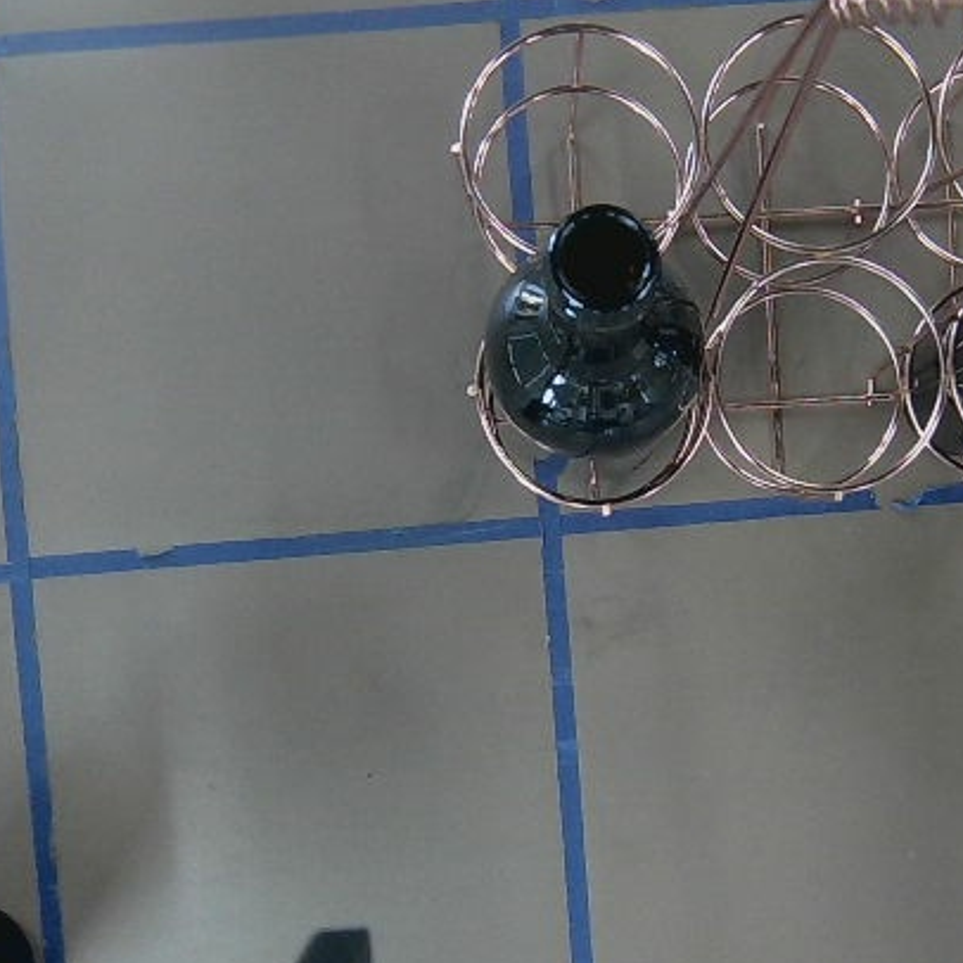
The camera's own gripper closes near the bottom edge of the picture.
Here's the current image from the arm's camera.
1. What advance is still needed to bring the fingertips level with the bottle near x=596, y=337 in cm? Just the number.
13.3
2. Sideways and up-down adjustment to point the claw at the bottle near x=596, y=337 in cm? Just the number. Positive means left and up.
+1.8, +9.9
